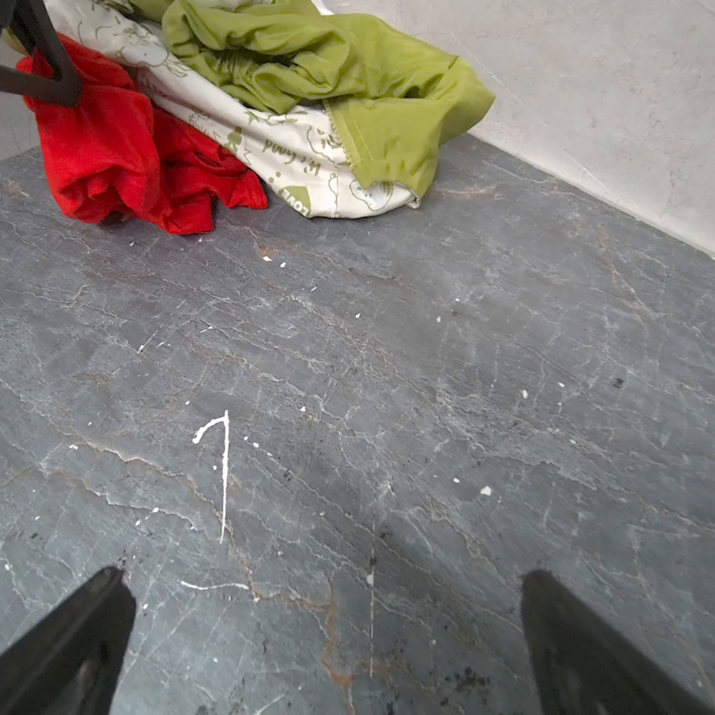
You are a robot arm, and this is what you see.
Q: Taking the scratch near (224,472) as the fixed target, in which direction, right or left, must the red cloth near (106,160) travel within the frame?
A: Right.
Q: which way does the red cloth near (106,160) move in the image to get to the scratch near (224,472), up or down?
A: Down.
